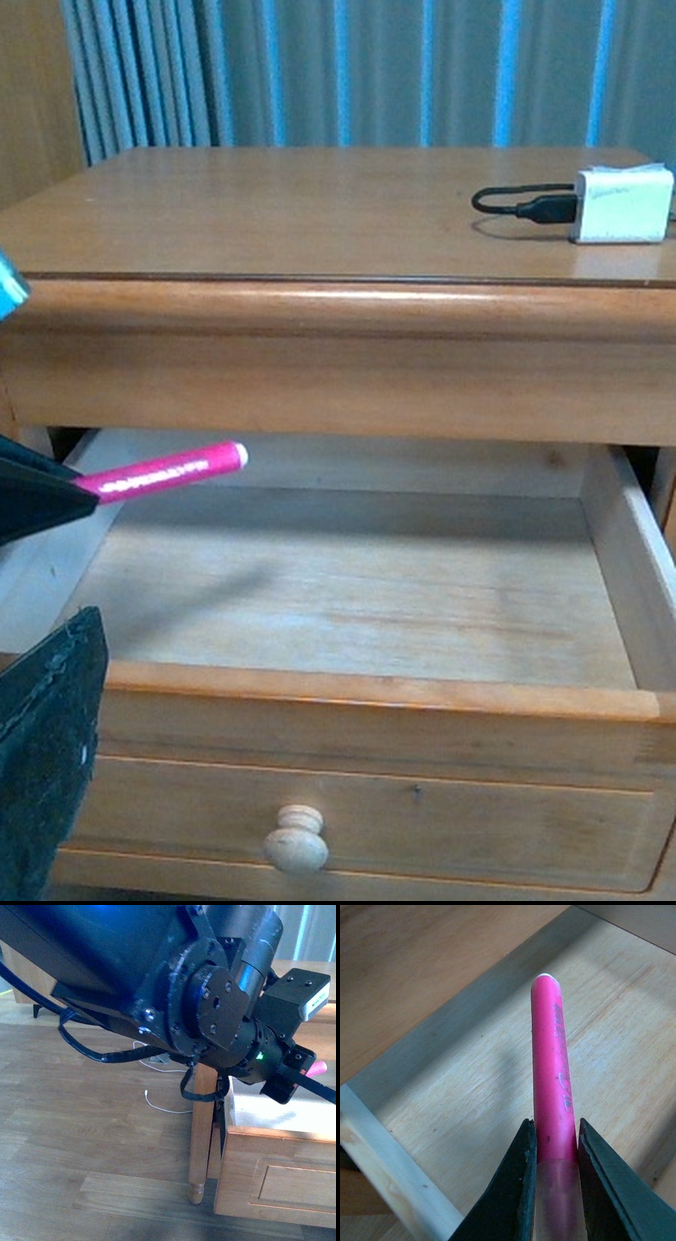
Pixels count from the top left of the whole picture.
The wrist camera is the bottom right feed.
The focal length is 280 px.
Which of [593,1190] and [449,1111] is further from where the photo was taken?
[449,1111]

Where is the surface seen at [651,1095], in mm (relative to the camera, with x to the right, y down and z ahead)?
(122, 19, 229)

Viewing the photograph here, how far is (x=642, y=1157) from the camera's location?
0.676ft

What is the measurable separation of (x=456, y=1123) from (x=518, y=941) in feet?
0.479

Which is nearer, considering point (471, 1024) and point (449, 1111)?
point (449, 1111)

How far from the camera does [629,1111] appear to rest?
8.83 inches

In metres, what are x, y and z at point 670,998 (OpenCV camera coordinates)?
(0.166, -0.076, 0.275)

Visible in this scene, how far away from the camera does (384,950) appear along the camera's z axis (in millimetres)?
101

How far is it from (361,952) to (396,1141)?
0.162 metres

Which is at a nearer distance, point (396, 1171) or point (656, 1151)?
point (396, 1171)

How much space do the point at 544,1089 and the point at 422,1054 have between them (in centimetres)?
18.6

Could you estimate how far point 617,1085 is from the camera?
23.6 cm

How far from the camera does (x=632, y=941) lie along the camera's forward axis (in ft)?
1.043

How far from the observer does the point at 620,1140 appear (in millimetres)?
214

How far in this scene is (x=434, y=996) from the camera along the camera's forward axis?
0.135 metres

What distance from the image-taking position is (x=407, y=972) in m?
0.116

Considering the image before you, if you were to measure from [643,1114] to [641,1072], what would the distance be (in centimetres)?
4.0
